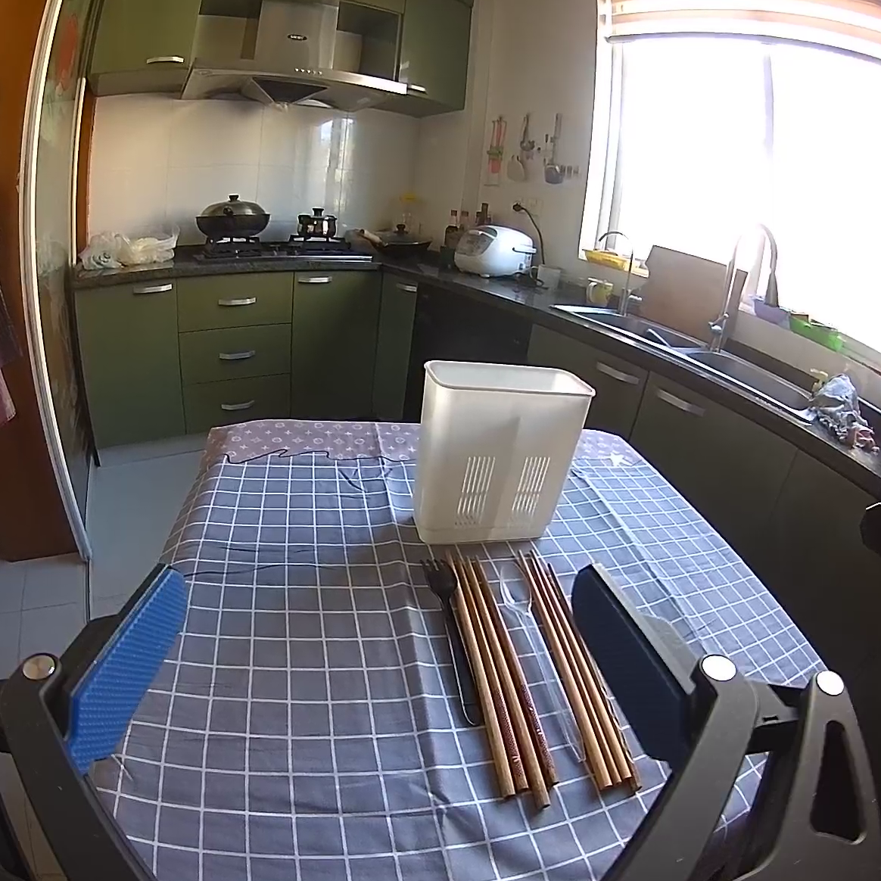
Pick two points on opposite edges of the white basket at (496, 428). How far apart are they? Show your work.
Physical size ≈ 16.3 cm
Opposite edges: (496, 539), (510, 366)
Size in pixels = √((510 − 496)² + (539 − 366)²) = 174 px
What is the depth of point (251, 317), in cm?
176.7
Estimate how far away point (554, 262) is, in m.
1.768
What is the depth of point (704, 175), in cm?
115.1
